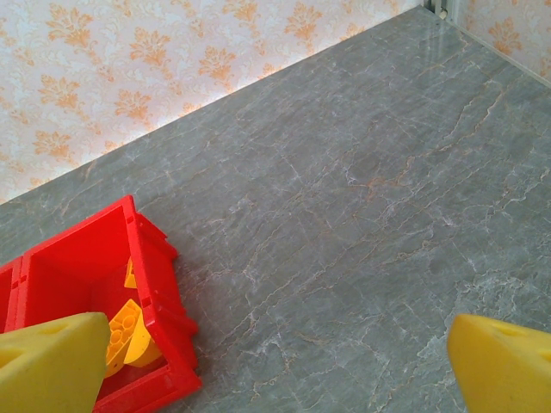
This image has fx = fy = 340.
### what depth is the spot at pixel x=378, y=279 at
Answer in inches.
Around 11.3 in.

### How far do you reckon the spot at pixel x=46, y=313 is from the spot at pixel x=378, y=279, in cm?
Around 29.3 cm, point to point.

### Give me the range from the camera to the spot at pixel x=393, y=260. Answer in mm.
Maybe 291 mm.

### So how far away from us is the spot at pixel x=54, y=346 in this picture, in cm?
I'd say 7.2 cm.

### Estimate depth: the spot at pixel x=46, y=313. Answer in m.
0.296 m from the camera.

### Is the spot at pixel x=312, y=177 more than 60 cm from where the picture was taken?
no

